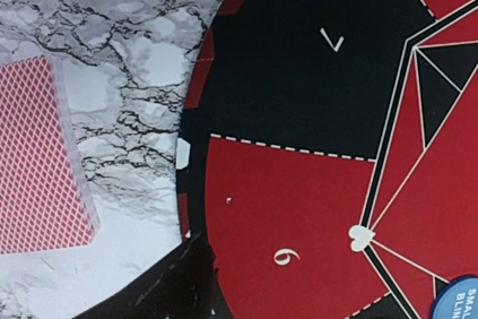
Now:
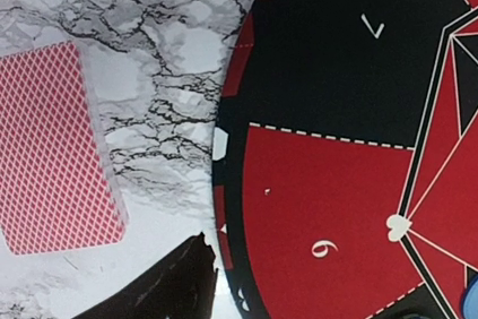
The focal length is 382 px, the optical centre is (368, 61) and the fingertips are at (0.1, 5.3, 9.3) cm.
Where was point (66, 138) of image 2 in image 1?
[40, 146]
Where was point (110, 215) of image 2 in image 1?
[80, 219]
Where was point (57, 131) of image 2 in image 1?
[31, 140]
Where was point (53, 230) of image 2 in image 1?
[29, 232]
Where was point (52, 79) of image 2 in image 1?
[27, 91]
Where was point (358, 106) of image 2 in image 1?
[318, 119]
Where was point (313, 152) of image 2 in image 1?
[273, 162]
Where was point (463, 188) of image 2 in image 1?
[429, 199]
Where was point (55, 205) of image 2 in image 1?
[31, 208]
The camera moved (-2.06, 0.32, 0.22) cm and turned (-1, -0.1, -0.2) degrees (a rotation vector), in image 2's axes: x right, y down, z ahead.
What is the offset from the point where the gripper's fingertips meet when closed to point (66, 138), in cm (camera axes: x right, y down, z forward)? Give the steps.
Same point in image 1: (40, 146)
Lens distortion: too large to triangulate
Depth by eye ≈ 12.3 cm
Right of the camera ≈ -12.6 cm
Down from the camera ≈ 3.2 cm
From the fingertips = (right, down, depth) − fingertips = (-12.6, 3.2, 12.3) − (0.1, 5.3, 9.3) = (-12.7, -2.1, 3.0) cm
Is that point where the fingertips would close? no
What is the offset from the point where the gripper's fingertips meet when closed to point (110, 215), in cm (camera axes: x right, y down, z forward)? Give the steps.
Same point in image 1: (80, 219)
Lens distortion: too large to triangulate
Depth by eye ≈ 12.9 cm
Right of the camera ≈ -11.1 cm
Down from the camera ≈ 6.6 cm
From the fingertips = (right, down, depth) − fingertips = (-11.1, 6.6, 12.9) − (0.1, 5.3, 9.3) = (-11.2, 1.3, 3.6) cm
Is that point where the fingertips would close? no
